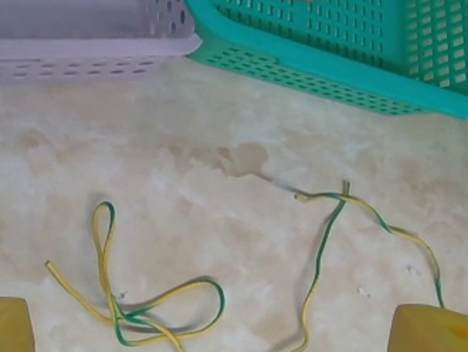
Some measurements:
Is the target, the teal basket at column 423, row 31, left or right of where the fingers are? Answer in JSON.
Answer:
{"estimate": "right"}
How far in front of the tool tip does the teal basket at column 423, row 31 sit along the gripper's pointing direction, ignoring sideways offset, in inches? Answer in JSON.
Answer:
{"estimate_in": 15.3}
